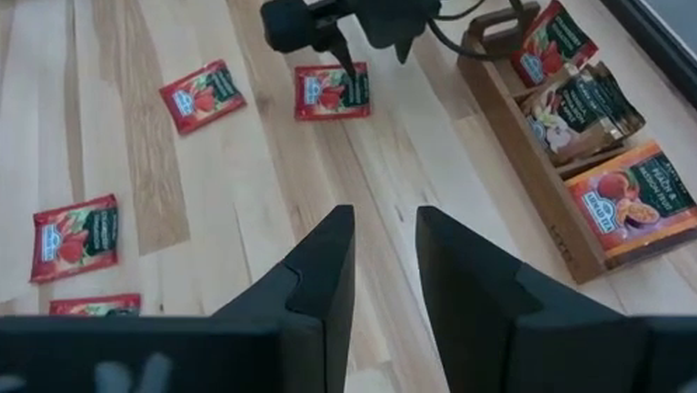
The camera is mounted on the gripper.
Question: Spin the picture half a turn in its own plane. Which side of the orange packet located at x=638, y=208 is the red square strawberry tea sachet located at x=333, y=96 on then, left or right?
Answer: Right

Question: Suppose the orange packet located at x=638, y=208 and the red square strawberry tea sachet located at x=333, y=96 switched positions. On which side of the orange packet located at x=638, y=208 would the red square strawberry tea sachet located at x=333, y=96 then be, left or right?
Answer: Right

